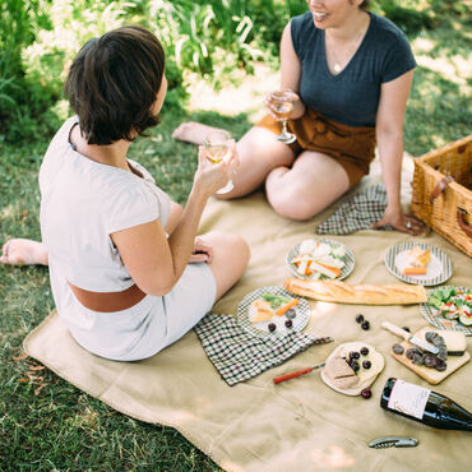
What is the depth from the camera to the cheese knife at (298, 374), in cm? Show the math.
Edge pixels: (272, 381), (324, 364)
Physical size across the line of sight ≈ 23.7 cm
Size in pixels = √((324 − 272)² + (381 − 364)²) = 55 px
Focal length ≈ 520 px
Depth = focal length × physical size / size in pixels = 520 × 23.7 / 55 = 224.1 cm
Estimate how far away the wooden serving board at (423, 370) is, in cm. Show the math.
Edge pixels: (410, 370), (460, 332)
Physical size across the line of sight ≈ 27.2 cm
Size in pixels = √((460 − 410)² + (370 − 332)²) = 63 px
Depth = focal length × physical size / size in pixels = 520 × 27.2 / 63 = 224.5 cm
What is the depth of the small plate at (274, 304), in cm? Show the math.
Edge pixels: (236, 311), (310, 311)
Physical size across the line of sight ≈ 36.2 cm
Size in pixels = 310 − 236 = 74 px
Depth = focal length × physical size / size in pixels = 520 × 36.2 / 74 = 254.4 cm
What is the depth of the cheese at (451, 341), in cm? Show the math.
Edge pixels: (436, 330), (464, 353)
Physical size across the line of sight ≈ 15.9 cm
Size in pixels = √((464 − 436)² + (353 − 330)²) = 36 px
Depth = focal length × physical size / size in pixels = 520 × 15.9 / 36 = 229.7 cm
